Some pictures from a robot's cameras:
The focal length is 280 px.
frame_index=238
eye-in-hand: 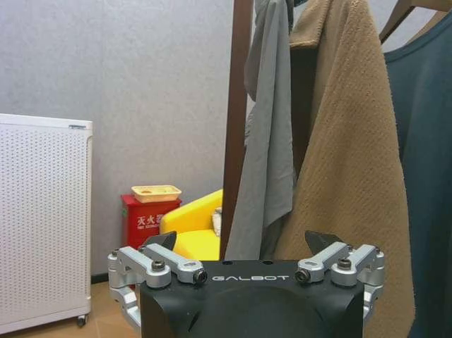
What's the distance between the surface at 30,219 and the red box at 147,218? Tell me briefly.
That's roughly 0.63 m.
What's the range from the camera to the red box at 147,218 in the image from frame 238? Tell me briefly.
Around 1.72 m.
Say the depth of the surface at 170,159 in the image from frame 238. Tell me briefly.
Roughly 1.97 m.
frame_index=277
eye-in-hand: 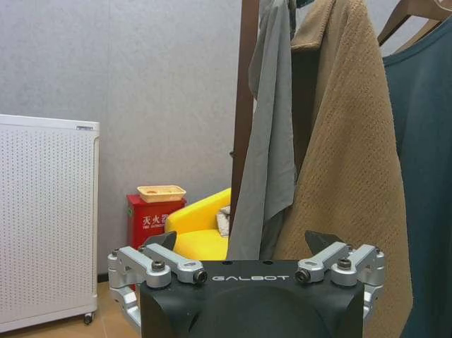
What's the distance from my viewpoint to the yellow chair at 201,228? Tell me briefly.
Estimated at 1.70 m.
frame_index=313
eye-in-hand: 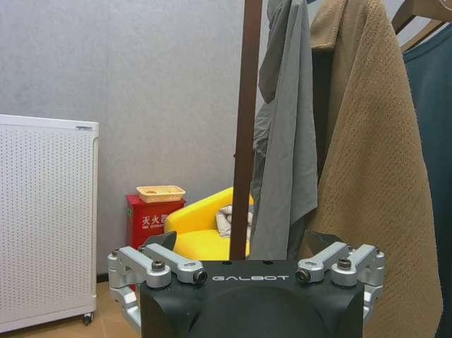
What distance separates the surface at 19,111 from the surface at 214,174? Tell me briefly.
Just about 1.27 m.
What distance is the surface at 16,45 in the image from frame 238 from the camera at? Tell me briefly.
It's about 1.44 m away.
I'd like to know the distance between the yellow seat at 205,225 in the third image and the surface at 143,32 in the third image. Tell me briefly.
My estimate is 1.29 m.
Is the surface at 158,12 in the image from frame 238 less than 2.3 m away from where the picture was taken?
yes
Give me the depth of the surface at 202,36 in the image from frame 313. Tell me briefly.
It's 1.95 m away.
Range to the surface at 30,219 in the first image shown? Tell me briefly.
About 1.23 m.
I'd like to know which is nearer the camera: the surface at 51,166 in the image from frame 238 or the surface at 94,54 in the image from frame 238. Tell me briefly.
The surface at 51,166 in the image from frame 238, I think.
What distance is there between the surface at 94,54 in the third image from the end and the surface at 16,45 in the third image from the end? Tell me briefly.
They're about 0.37 m apart.
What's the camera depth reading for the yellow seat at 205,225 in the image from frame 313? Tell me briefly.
It's roughly 1.72 m from the lens.
